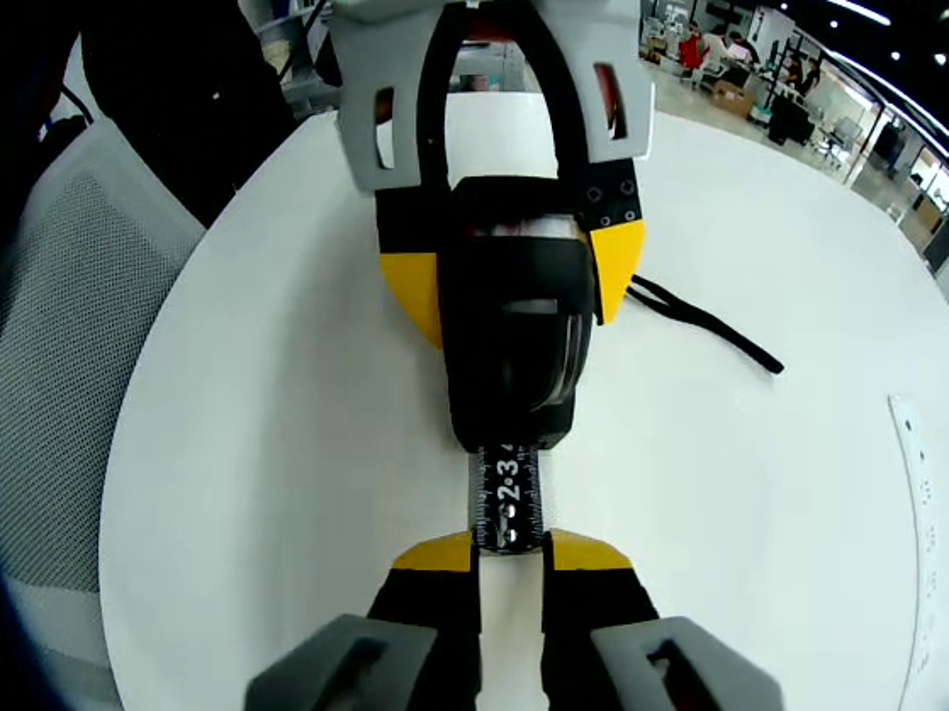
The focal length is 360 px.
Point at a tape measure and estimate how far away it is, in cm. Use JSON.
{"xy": [505, 475], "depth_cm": 12.1}
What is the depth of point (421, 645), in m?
0.049
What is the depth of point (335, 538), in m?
0.118
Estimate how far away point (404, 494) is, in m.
0.131
